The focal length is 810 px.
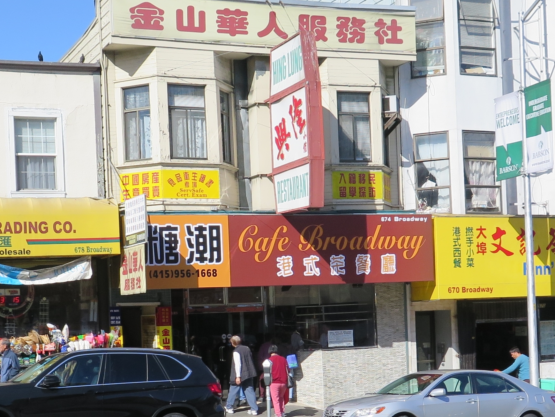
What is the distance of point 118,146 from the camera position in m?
17.5

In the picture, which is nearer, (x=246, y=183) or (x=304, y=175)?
(x=304, y=175)

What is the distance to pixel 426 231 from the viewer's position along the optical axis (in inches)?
732

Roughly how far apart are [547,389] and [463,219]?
418 centimetres

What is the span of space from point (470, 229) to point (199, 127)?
6.70 metres

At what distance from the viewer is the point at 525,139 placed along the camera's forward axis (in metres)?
17.7

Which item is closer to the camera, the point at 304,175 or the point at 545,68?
the point at 304,175

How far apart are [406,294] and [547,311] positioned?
4149 mm

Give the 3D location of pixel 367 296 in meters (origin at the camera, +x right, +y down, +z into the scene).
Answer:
(2.14, 2.10, 19.33)

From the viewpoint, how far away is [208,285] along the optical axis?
16776mm

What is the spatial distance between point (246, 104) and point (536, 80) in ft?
24.9

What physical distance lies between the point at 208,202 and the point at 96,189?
2.40 metres

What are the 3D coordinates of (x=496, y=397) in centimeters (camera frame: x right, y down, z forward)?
(388, 334, 1429)

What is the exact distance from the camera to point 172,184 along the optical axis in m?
17.3

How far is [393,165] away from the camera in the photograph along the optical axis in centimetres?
1985

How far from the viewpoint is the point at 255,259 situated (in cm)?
1721

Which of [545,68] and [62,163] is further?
[545,68]

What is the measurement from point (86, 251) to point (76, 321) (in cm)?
205

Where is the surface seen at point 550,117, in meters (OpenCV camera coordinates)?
(5.80, -1.94, 17.15)

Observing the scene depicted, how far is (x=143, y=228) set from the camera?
14985mm

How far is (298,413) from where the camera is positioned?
1750 cm
